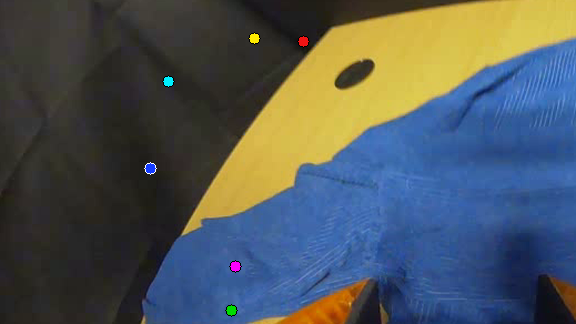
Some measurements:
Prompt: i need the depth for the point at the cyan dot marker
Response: 26.4 in

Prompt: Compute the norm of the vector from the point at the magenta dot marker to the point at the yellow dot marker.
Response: 18.8 in

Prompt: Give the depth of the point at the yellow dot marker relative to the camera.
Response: 25.0 in

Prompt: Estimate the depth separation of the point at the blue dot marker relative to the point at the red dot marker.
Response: 6.6 in

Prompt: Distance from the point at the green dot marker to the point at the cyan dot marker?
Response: 20.6 in

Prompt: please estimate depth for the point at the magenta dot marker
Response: 12.6 in

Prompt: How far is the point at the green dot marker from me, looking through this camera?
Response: 11.5 in

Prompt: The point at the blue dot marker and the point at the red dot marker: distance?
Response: 18.3 in

